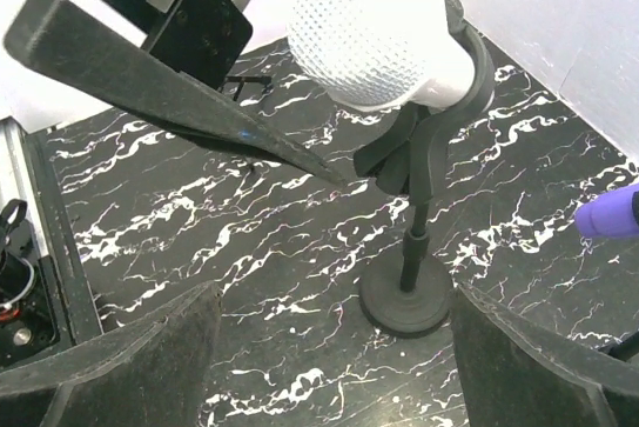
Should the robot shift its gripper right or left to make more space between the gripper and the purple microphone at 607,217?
Left
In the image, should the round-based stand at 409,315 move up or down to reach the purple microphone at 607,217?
Up
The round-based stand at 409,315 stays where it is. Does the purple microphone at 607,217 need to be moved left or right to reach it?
Left
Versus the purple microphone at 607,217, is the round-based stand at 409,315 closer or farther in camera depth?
Farther
